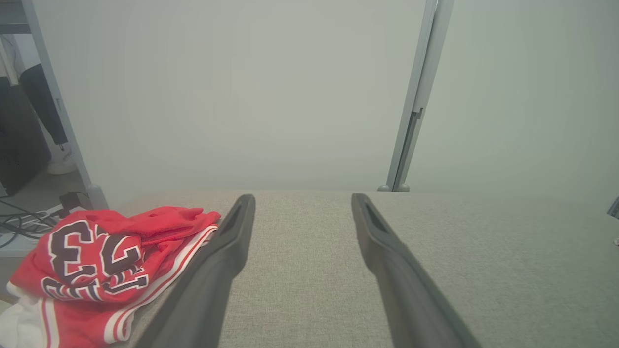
- the spot at 464,187 camera distance: 34.1 inches
- distance camera to the spot at 200,301: 2.3 inches
- distance camera to the spot at 377,152: 31.0 inches
- camera depth of the spot at 419,286: 2.4 inches
- the spot at 449,160 camera range: 32.3 inches
- farther of the spot at 273,208 and the spot at 390,179: The spot at 390,179
- real distance the spot at 390,179 to the spot at 464,187: 11.1 inches
